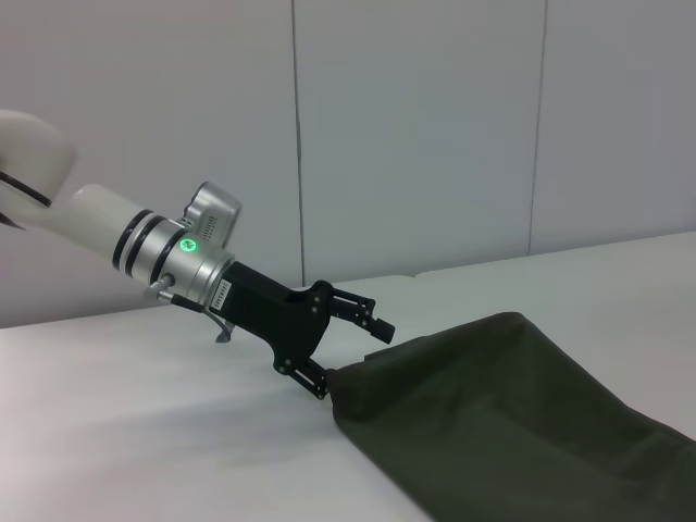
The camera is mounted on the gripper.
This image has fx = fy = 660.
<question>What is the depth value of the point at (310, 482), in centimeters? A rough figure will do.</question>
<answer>47 cm</answer>
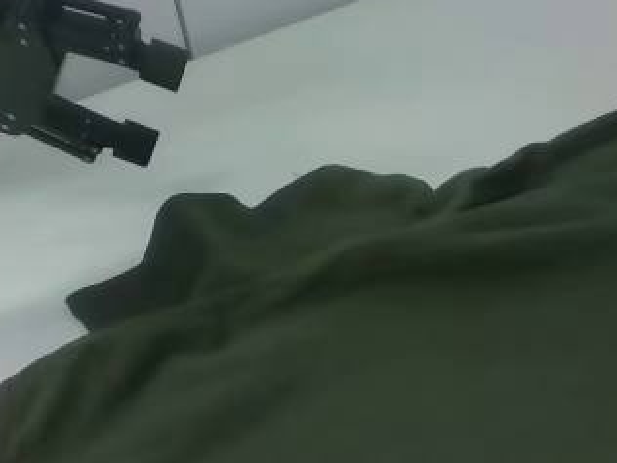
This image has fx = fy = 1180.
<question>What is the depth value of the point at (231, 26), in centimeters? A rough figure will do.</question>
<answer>83 cm</answer>
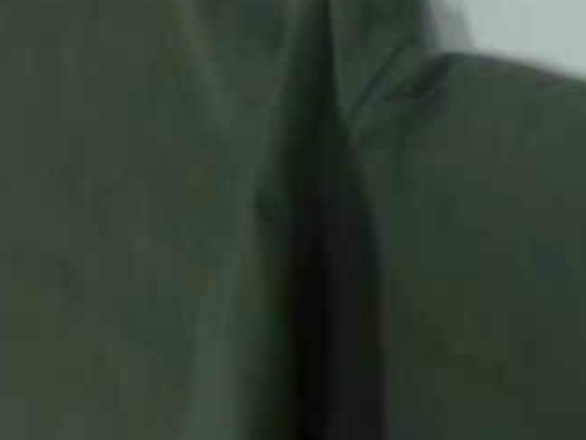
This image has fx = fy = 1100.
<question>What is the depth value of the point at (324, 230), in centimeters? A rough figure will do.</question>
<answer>30 cm</answer>
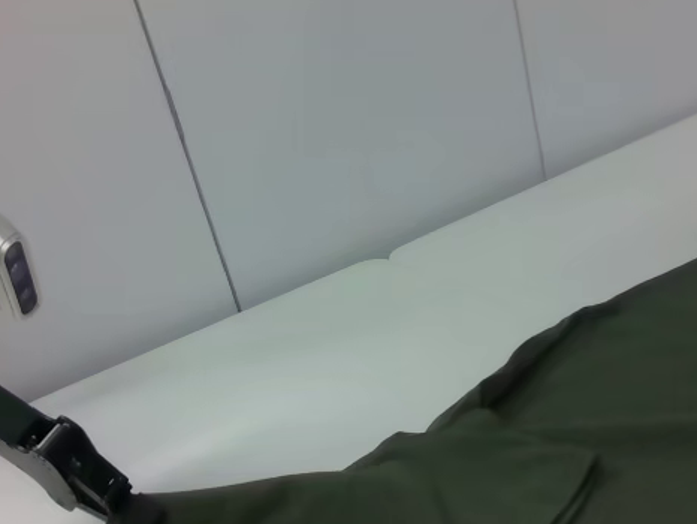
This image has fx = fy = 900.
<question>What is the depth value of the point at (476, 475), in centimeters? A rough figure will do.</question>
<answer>52 cm</answer>
